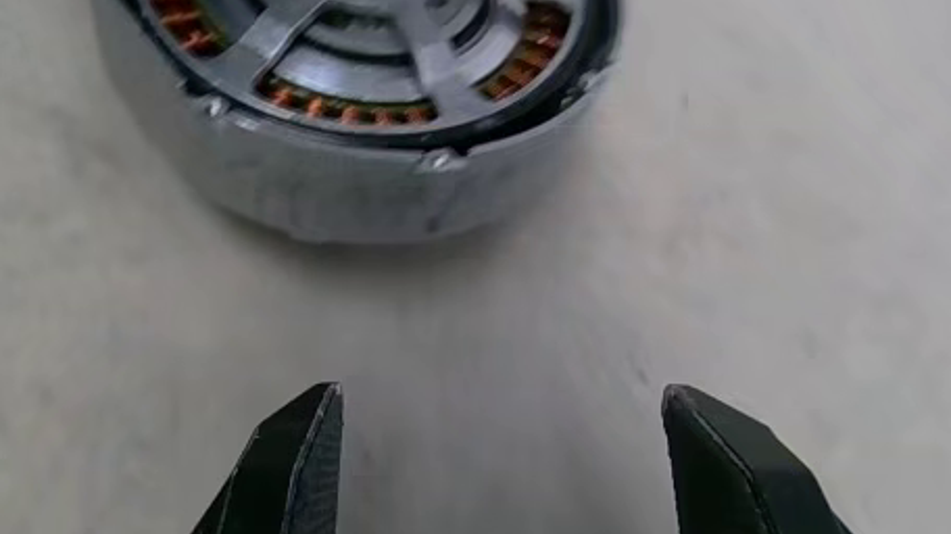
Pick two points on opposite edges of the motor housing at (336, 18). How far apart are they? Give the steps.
Real size ≈ 9.7 cm
Opposite edges: (94, 18), (622, 18)
Size in pixels = 622 - 94 = 528 px
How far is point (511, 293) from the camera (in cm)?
17.2
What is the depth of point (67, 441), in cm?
13.4
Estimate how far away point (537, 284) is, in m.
0.175
